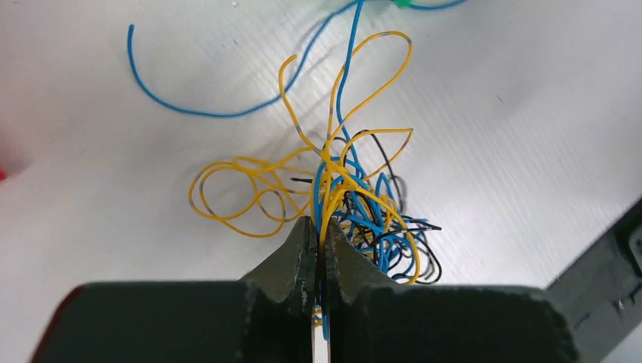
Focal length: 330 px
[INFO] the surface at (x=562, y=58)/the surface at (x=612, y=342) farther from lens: the surface at (x=612, y=342)
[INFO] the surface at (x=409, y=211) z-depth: 22.0 centimetres
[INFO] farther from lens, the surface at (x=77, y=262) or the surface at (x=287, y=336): the surface at (x=77, y=262)
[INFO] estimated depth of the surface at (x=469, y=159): 22.3 centimetres
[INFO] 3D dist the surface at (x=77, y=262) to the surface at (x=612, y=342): 45.5 centimetres
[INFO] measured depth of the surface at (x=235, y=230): 19.2 centimetres
